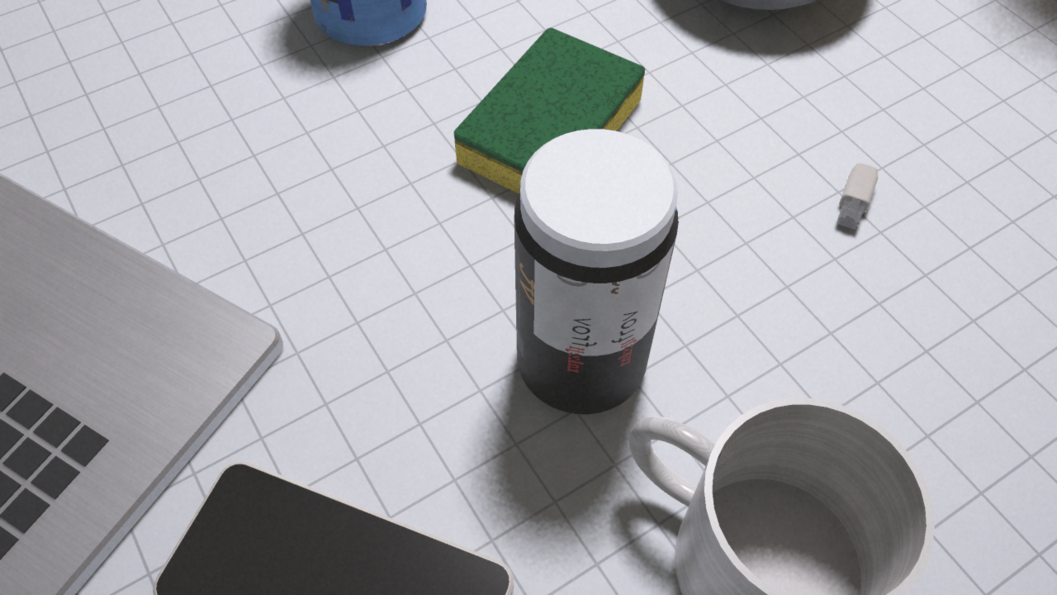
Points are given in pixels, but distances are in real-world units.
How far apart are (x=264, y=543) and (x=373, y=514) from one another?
5.1cm

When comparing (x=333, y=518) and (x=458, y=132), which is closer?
(x=333, y=518)

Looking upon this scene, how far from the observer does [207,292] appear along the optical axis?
0.492 meters

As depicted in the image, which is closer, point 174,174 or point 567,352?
point 567,352

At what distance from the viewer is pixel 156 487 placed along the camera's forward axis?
1.427 ft

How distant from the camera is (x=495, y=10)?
634mm

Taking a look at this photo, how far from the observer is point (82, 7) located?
635mm

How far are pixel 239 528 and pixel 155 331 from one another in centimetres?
12.1

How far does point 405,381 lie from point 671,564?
16.2 cm

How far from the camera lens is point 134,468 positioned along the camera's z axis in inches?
17.21

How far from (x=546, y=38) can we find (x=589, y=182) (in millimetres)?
246

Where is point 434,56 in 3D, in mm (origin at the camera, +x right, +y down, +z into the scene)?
(-63, -161, 609)

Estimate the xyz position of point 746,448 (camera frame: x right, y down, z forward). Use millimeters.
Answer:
(97, 67, 405)

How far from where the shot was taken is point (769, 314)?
49.9cm

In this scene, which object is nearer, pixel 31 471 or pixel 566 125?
pixel 31 471

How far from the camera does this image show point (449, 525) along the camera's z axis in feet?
1.425

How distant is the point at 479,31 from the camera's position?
62.2 centimetres
